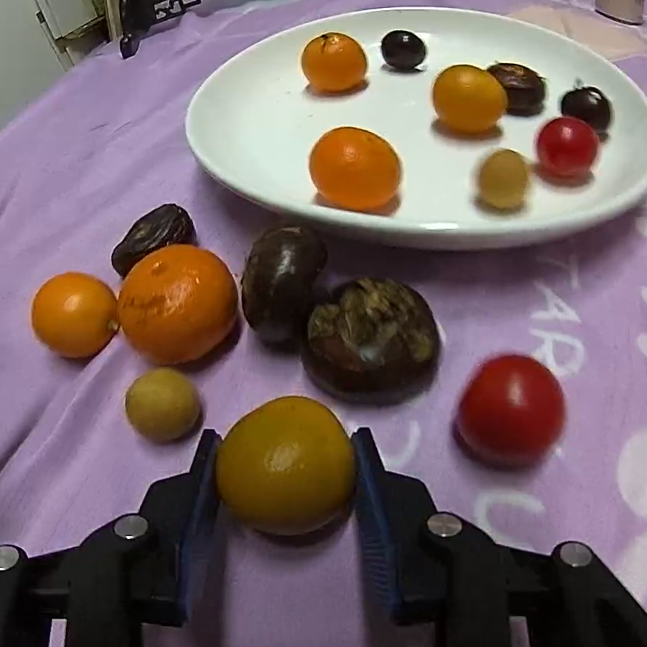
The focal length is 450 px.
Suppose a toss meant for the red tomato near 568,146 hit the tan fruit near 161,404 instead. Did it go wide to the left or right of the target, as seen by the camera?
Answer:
left
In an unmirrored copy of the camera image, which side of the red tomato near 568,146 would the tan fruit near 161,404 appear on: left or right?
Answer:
left
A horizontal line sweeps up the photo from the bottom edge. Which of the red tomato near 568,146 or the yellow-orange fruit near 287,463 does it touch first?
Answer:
the yellow-orange fruit
